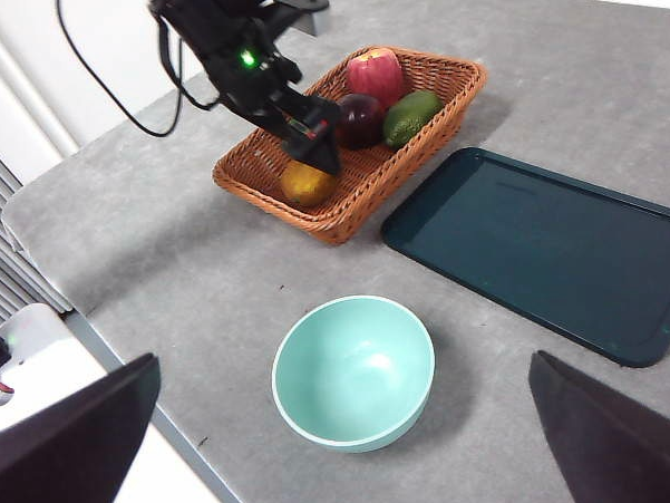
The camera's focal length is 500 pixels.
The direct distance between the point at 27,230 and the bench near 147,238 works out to 198mm.
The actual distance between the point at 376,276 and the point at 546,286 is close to 151mm.
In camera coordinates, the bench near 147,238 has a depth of 606mm.
